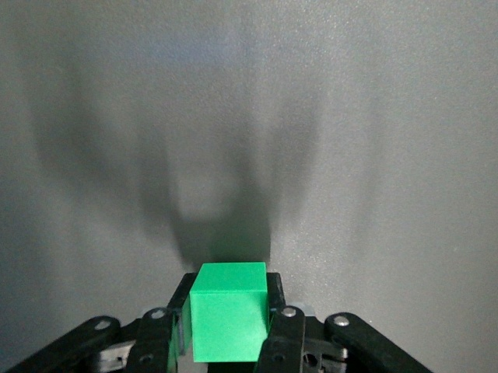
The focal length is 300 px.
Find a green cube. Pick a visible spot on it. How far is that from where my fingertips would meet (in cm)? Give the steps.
Where the fingertips would meet: at (232, 303), depth ≈ 16.4 cm
Green cube: at (229, 322), depth ≈ 12.9 cm
Ahead = object depth - fingertip depth = 12.9 - 16.4 = -3.5 cm
Right of the fingertips ≈ 0.1 cm
Down from the fingertips ≈ -0.5 cm
Straight-line distance = √(ahead² + right² + down²) = √((-3.5)² + 0.1² + (-0.5)²) = 3.5 cm
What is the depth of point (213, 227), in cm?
16.9
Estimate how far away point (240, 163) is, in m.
0.159
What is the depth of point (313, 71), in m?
0.146
